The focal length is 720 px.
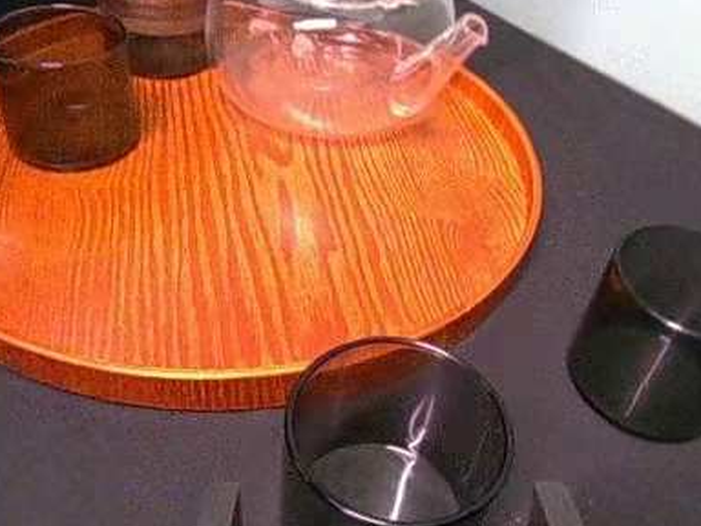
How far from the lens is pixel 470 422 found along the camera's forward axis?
0.231 metres

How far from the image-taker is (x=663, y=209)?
38.3cm

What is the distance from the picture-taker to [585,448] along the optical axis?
0.884 feet

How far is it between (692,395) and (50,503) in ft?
0.751

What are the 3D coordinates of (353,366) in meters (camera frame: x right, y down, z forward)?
(0.001, 0.034, 0.237)

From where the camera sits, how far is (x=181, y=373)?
0.258m

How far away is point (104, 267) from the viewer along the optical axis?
31.9 cm

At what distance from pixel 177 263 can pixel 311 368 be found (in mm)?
128

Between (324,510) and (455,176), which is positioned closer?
(324,510)

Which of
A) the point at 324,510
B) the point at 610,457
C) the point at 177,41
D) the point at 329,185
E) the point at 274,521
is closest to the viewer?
the point at 324,510

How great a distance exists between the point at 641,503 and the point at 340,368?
0.400ft

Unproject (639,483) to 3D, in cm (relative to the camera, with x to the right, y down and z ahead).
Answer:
(10.7, 8.1, 26.0)

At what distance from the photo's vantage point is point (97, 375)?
0.850 feet

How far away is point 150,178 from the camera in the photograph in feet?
1.217

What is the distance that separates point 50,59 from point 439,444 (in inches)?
11.41

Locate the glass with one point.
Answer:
[395, 470]

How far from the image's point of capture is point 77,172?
0.368 m

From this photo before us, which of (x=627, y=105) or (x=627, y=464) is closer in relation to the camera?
(x=627, y=464)
